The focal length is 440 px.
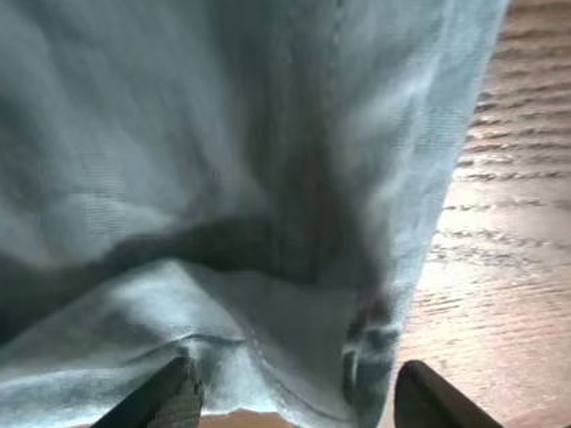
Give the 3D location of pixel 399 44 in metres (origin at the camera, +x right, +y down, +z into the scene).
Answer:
(0.016, -0.023, 0.060)

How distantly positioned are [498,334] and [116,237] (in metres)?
0.09

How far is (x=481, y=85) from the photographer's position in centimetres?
6.8

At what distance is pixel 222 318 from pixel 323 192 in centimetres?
3.3

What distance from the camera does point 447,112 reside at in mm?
69

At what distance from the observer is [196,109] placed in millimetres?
65

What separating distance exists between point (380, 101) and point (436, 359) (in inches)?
2.99

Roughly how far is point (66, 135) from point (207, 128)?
2.1 cm

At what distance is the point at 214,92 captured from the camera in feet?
0.21

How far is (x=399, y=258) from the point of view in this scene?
8.5 cm

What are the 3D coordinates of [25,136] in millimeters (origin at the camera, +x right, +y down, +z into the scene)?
(-38, -11, 65)

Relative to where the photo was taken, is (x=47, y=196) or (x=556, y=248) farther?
(x=556, y=248)

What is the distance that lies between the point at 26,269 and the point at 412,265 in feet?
0.23

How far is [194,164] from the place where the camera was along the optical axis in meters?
0.07

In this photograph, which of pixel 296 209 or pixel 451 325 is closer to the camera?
pixel 296 209

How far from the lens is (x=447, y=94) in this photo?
0.07 meters

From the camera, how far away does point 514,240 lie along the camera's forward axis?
0.09 metres

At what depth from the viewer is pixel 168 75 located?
62 millimetres

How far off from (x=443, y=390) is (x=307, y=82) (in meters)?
0.06

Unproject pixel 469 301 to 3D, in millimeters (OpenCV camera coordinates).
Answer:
(42, 20, 100)
